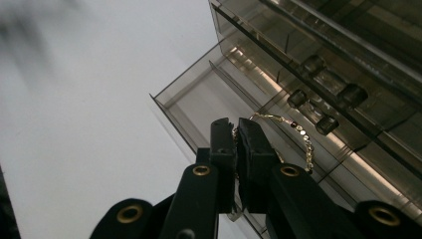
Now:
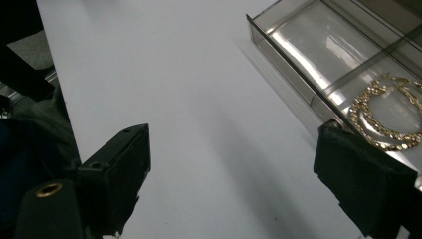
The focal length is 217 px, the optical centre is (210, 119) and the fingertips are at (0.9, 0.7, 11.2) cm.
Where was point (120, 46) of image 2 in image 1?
[55, 115]
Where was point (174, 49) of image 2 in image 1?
[101, 117]
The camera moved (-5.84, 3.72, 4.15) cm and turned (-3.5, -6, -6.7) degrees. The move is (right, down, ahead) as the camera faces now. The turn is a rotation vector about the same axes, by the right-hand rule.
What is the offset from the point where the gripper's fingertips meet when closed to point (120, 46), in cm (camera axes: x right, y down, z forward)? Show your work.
In image 1: (55, 115)
Lens distortion: small
Corrected for the turn = (55, 115) rotated by (3.5, 6, 6.7) degrees = (88, 87)
Disparity in y = 87 - 46 = 41 px
Pixels from centre = 87 - 119 = -32 px
Depth = (focal length * move down - pixels from centre * move ahead) / disparity = (217 * 3.72 - (-32) * 4.15) / 41 = (807.24 - (-132.8)) / 41 = 940.04 / 41 = 22.9 cm
Right of the camera = (x - centre x) * depth / focal length = (120 - 210) * 22.9 / 217 = -9.5 cm
Down from the camera = (y - centre y) * depth / focal length = (46 - 119) * 22.9 / 217 = -7.7 cm
Offset = (right, down, depth) - fingertips = (-9.5, -7.7, 22.9) - (0.9, 0.7, 11.2) = (-10.4, -8.4, 11.7) cm
Is that point where the fingertips would close? no
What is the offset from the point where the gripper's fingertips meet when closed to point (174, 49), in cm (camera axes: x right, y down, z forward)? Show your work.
In image 1: (101, 117)
Lens distortion: small
Corrected for the turn = (101, 117) rotated by (3.5, 6, 6.7) degrees = (129, 93)
Disparity in x = 129 - 174 = -45 px
Pixels from centre = 129 - 210 = -81 px
Depth = (focal length * move right - pixels from centre * move ahead) / disparity = (217 * (-5.84) - (-81) * 4.15) / (-45) = (-1267.28 - (-336.15)) / (-45) = -931.13 / (-45) = 20.7 cm
Right of the camera = (x - centre x) * depth / focal length = (174 - 210) * 20.7 / 217 = -3.4 cm
Down from the camera = (y - centre y) * depth / focal length = (49 - 119) * 20.7 / 217 = -6.7 cm
Offset = (right, down, depth) - fingertips = (-3.4, -6.7, 20.7) - (0.9, 0.7, 11.2) = (-4.3, -7.4, 9.5) cm
Is that point where the fingertips would close? no
